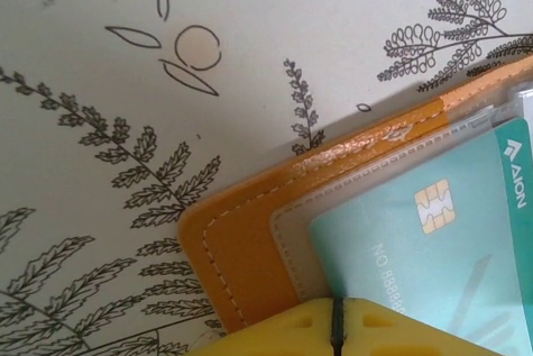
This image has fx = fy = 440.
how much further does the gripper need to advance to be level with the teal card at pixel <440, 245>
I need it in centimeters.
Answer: 1.0cm
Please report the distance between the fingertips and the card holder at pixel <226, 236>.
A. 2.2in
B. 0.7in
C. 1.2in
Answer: C
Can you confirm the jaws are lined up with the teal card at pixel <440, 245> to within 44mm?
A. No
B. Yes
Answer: B
